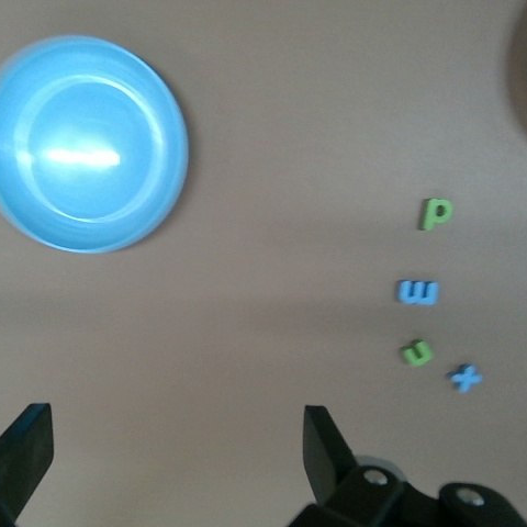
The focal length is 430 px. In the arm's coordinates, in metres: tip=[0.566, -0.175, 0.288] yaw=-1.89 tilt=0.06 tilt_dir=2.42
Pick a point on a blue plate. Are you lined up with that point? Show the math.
Blue plate: pixel (82, 143)
Going straight down, the gripper lands at: (201, 288)
Gap right in the picture ≈ -0.114 m
Gap up in the picture ≈ 0.149 m
Picture right, in the arm's axes = (cos(yaw), sin(yaw)) = (cos(-1.89), sin(-1.89)) = (-0.314, -0.949)
Picture up, in the arm's axes = (-sin(yaw), cos(yaw)) = (0.949, -0.314)
Move = gap right * picture right + gap up * picture up = -0.114 * (-0.314, -0.949) + 0.149 * (0.949, -0.314) = (0.177, 0.061) m
Goal = tip + move = (0.566, -0.175) + (0.177, 0.061) = (0.743, -0.114) m
Length of the move = sqrt(0.177^2 + 0.061^2) = 0.187 m
Lined up (within 0.02 m)? 0.187 >= 0.02, so no
